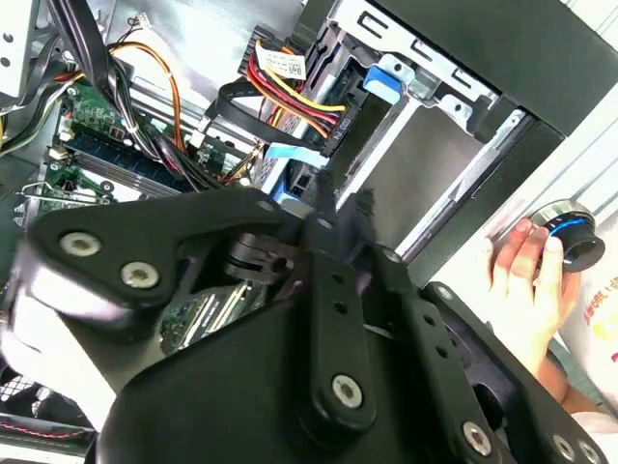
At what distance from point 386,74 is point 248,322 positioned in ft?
0.439

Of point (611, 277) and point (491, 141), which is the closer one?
point (491, 141)

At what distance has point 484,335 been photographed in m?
0.103

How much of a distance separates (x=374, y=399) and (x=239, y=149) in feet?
0.989

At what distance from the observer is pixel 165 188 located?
0.318 meters

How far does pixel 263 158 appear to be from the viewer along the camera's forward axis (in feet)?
0.861

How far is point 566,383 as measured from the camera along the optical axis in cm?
53.1

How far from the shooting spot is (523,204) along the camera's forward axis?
0.406m

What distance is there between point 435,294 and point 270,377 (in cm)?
6.7

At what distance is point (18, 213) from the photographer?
1.049 ft

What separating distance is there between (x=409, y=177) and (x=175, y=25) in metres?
0.208

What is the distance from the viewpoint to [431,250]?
0.674 ft

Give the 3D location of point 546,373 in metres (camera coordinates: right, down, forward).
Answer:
(0.318, 0.191, 0.505)

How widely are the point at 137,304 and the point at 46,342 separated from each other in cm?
2.2

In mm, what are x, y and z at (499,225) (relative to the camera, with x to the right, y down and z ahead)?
(212, -5, 420)

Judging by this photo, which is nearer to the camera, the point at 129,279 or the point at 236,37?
the point at 129,279

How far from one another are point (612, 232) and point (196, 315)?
1.545 ft

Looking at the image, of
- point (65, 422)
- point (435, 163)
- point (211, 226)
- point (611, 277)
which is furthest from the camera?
point (611, 277)

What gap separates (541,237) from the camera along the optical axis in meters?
0.389

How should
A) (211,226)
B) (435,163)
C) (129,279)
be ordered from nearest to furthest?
(129,279) < (211,226) < (435,163)

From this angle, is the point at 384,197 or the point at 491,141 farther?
the point at 384,197

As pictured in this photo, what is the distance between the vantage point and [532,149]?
17.4cm

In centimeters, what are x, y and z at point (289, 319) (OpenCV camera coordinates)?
(-0.4, 1.9, 8.3)
